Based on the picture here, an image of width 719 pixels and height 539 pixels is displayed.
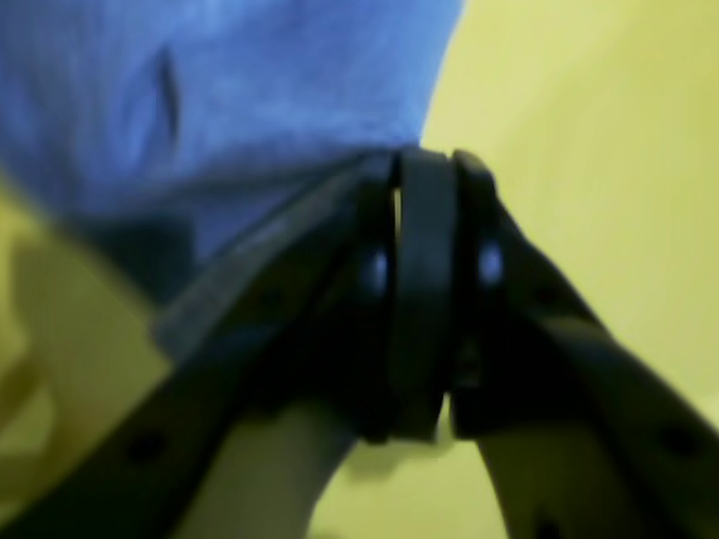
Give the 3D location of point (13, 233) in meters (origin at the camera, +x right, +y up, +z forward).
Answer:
(-0.095, 0.010, 0.197)

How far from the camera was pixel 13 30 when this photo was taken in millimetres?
185

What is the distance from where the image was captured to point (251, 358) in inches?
3.09

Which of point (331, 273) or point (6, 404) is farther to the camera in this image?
point (6, 404)

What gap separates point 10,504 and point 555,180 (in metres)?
0.200

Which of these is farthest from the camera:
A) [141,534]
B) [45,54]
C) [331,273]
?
[45,54]

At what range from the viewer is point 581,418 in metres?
0.071

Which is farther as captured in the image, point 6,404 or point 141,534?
point 6,404

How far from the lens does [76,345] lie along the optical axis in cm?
20.5

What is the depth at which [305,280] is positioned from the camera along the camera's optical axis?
0.305 feet

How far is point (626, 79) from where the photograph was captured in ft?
0.801

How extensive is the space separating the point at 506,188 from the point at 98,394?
14.5 centimetres

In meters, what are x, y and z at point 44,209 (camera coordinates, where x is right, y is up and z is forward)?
(-0.086, 0.017, 0.196)

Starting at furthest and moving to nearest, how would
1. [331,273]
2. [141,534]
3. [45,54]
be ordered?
[45,54] → [331,273] → [141,534]

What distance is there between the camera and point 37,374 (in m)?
0.204

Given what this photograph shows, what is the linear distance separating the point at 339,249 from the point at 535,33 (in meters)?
0.168

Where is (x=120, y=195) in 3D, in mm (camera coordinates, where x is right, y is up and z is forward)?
(-64, 20, 189)

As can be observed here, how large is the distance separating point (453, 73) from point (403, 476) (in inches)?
5.42

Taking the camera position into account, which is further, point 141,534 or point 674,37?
point 674,37

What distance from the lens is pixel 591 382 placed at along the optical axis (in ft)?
0.235

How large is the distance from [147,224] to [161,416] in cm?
12.7

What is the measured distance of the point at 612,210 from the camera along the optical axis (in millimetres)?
249

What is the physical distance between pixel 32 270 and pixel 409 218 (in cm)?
14.0
